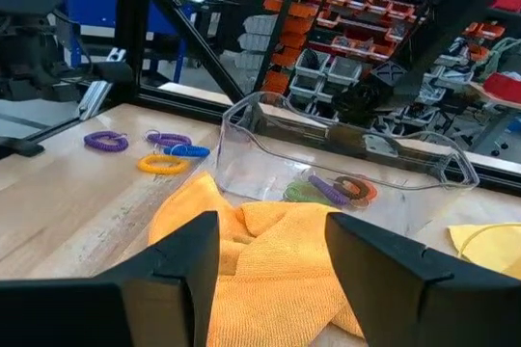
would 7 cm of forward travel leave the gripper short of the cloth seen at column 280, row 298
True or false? True.
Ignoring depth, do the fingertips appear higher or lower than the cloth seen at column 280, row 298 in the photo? Higher.
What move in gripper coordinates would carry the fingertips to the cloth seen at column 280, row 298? Right by 2.3 cm, down by 12.1 cm, forward by 9.7 cm.
